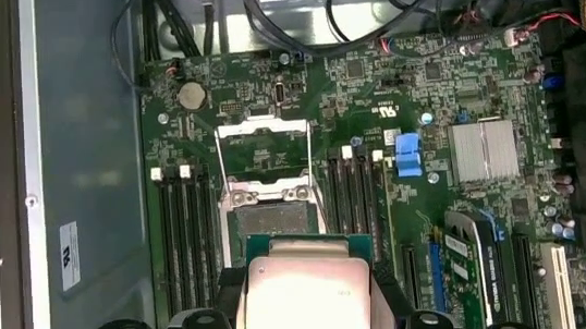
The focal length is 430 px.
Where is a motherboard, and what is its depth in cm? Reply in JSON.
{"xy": [419, 150], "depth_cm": 31.8}
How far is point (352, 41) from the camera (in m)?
0.32
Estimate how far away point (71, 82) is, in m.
0.22
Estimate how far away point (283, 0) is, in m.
0.25
